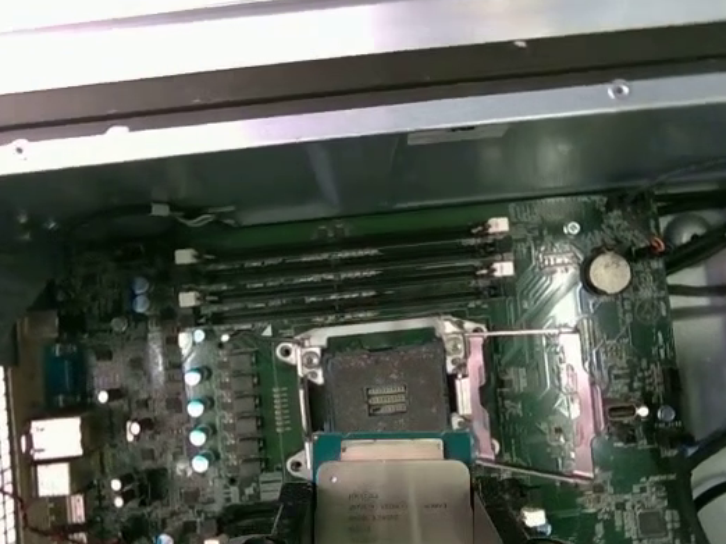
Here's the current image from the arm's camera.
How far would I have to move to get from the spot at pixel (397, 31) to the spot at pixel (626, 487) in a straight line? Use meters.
0.260 m
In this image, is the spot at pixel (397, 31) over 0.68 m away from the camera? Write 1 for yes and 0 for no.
0
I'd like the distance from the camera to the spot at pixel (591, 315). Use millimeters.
270 mm
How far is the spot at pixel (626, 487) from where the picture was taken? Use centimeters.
26.4 cm
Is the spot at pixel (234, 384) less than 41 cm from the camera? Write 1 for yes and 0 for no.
1
